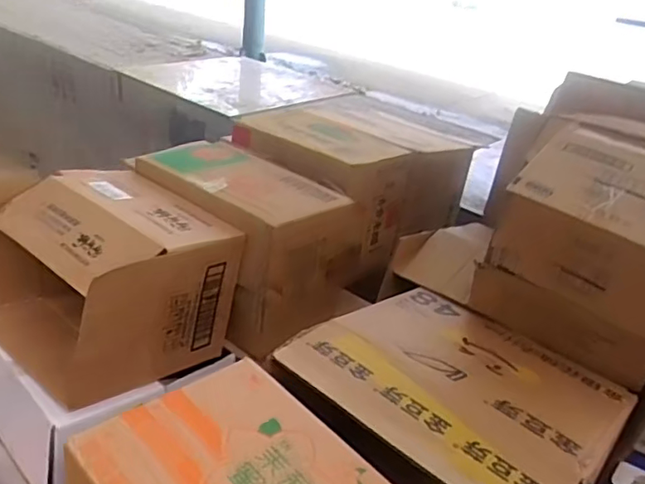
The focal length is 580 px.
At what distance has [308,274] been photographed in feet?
3.291

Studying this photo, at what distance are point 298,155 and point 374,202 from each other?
0.192 metres

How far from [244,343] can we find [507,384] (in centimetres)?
46.3

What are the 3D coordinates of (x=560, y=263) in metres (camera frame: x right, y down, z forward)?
(0.300, 0.027, 0.727)

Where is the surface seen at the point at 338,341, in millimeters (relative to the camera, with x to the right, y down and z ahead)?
(20, 126, 726)

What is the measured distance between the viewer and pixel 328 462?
1.833 ft

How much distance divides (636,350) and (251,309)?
1.862 feet

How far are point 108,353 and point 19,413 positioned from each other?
203 mm

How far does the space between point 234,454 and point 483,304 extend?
1.494 ft

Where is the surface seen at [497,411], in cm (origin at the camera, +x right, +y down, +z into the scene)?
(20.0, 19.4, 66.0)

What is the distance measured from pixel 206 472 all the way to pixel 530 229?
0.470 meters

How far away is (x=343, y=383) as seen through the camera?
2.172 feet

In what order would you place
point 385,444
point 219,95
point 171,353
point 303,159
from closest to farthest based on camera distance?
1. point 385,444
2. point 171,353
3. point 303,159
4. point 219,95

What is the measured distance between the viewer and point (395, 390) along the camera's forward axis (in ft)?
2.185

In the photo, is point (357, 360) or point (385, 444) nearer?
point (385, 444)

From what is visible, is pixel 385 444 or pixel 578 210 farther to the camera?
pixel 578 210

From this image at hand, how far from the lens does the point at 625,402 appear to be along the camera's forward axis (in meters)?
0.748

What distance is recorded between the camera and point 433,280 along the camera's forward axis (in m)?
0.994

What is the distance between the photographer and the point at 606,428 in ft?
2.245

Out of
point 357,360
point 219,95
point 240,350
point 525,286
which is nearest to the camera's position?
point 357,360

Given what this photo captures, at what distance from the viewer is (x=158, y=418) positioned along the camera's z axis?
55.4 cm

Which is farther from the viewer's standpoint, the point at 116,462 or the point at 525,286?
the point at 525,286

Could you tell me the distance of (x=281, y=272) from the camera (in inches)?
36.65
